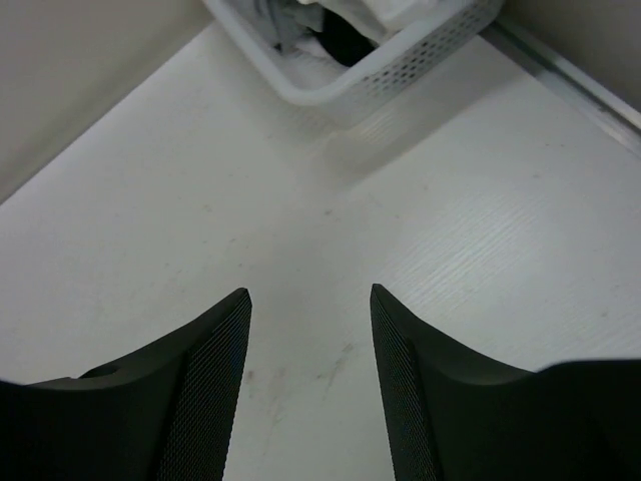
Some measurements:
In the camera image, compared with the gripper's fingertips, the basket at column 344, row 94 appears higher.
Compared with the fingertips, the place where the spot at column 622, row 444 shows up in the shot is lower.
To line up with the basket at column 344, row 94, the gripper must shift right.
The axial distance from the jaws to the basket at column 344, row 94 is 23 centimetres.
